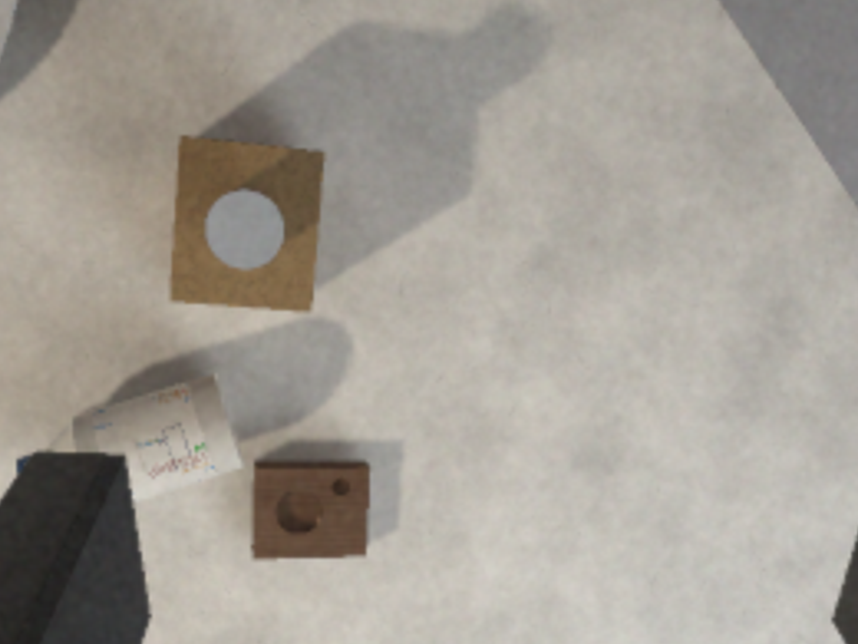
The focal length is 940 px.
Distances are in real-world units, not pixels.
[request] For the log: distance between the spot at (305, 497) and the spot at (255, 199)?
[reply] 20.5cm.
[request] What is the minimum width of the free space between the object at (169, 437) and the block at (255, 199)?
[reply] 4.3cm.
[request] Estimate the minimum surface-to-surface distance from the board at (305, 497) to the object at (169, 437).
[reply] 0.9cm.
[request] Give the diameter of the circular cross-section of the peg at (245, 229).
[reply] 3.6cm.
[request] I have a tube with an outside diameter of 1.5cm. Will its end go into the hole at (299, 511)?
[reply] Yes.
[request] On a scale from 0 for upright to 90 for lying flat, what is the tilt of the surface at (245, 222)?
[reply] 90 deg.
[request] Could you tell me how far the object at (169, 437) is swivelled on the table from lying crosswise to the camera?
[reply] 15 deg.
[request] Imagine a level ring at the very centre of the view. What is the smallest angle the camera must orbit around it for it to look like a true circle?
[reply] 15 deg.
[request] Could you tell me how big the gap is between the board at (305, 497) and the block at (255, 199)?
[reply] 9.8cm.
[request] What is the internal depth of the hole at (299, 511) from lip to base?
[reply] 0.7cm.
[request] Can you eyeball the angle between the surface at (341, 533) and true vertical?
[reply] 90 deg.
